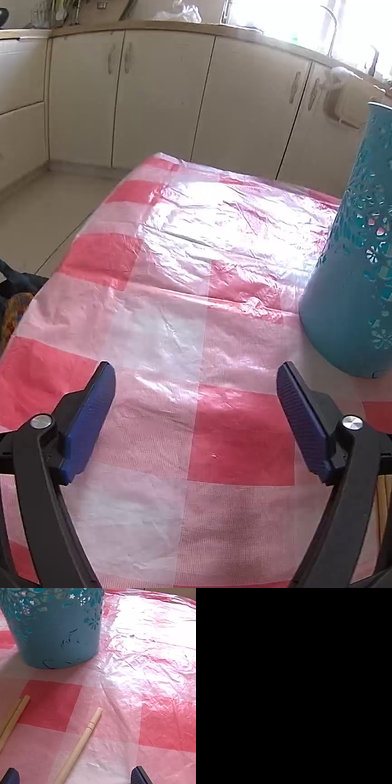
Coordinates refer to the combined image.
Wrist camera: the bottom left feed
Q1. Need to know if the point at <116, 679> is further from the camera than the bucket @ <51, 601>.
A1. yes

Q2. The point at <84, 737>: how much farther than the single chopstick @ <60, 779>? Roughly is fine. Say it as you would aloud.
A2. two centimetres

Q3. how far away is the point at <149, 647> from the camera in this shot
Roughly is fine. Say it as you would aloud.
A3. twenty-four centimetres

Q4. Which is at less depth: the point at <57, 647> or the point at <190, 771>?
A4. the point at <190, 771>

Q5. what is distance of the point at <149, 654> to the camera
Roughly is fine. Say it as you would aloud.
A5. twenty-three centimetres

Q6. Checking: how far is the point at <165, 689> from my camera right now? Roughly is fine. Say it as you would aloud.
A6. eighteen centimetres

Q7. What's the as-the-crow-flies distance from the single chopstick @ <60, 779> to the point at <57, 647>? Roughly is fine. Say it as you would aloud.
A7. twelve centimetres

